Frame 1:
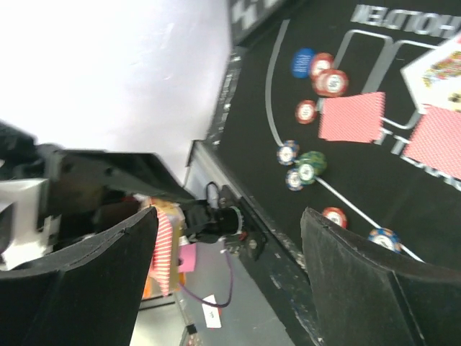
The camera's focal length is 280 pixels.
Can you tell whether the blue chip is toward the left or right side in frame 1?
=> right
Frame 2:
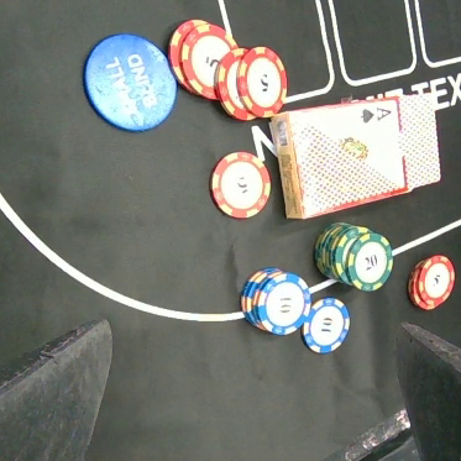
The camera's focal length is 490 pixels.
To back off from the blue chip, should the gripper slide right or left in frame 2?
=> left
